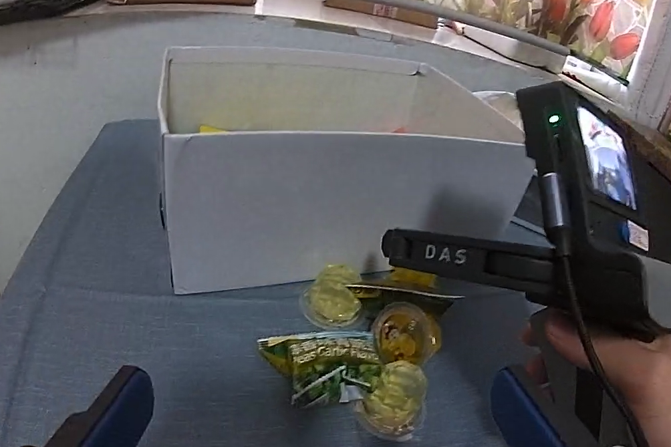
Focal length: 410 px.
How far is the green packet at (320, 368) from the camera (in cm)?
23.3
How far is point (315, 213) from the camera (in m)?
0.262
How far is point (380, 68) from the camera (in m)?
0.420
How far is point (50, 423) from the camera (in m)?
0.178
